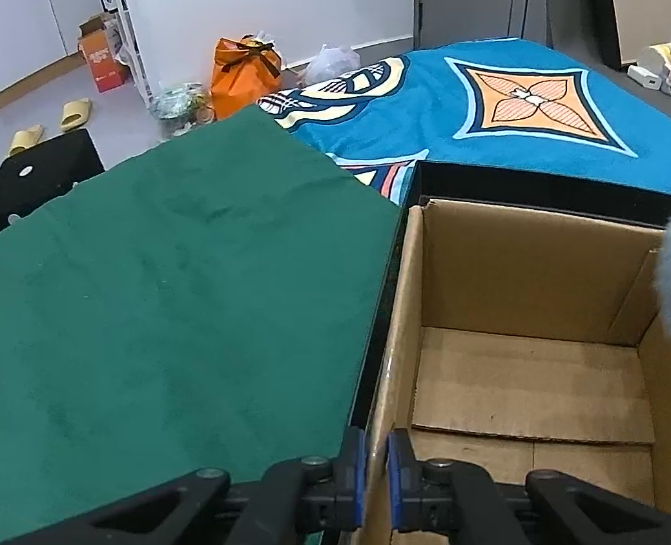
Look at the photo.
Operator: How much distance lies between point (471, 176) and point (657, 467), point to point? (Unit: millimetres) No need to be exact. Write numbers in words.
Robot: two hundred fifty-eight millimetres
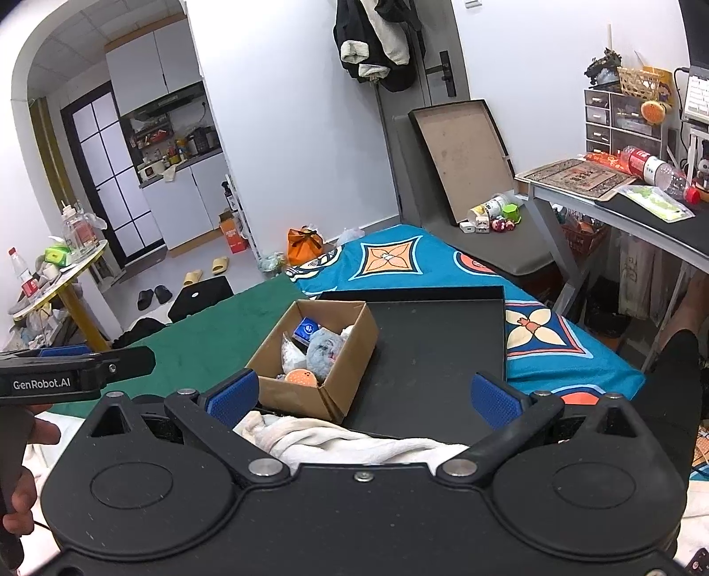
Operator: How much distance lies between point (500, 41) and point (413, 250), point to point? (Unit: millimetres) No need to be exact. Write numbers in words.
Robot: eight hundred twenty-seven millimetres
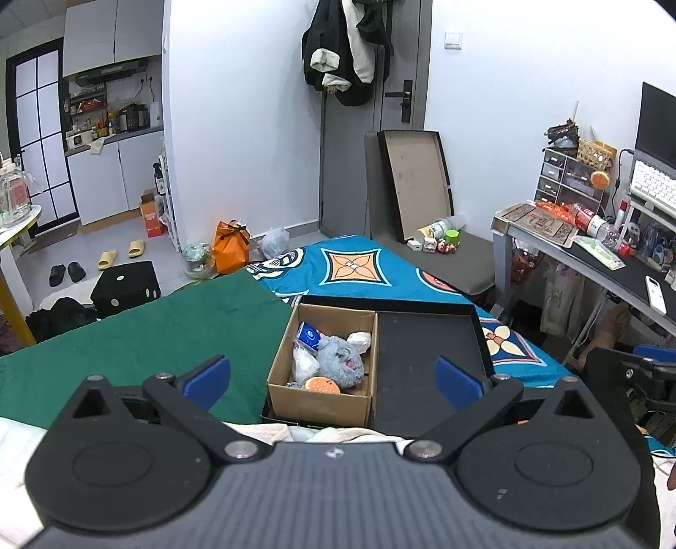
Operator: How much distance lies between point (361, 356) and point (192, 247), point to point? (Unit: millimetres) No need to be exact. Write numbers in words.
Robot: one thousand three hundred forty-one millimetres
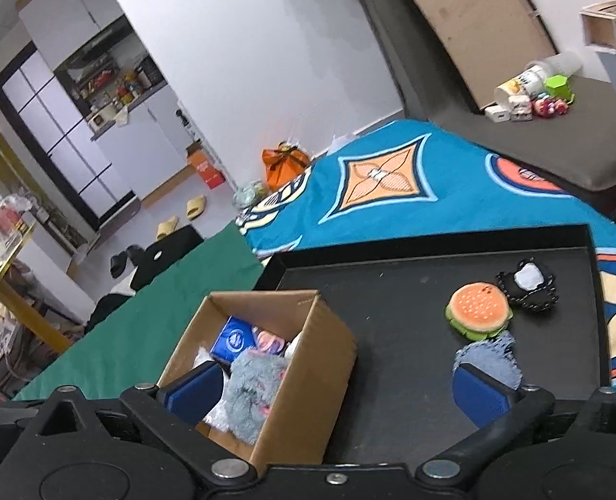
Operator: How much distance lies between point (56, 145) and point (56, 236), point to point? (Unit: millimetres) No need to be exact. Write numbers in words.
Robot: eight hundred twenty-five millimetres
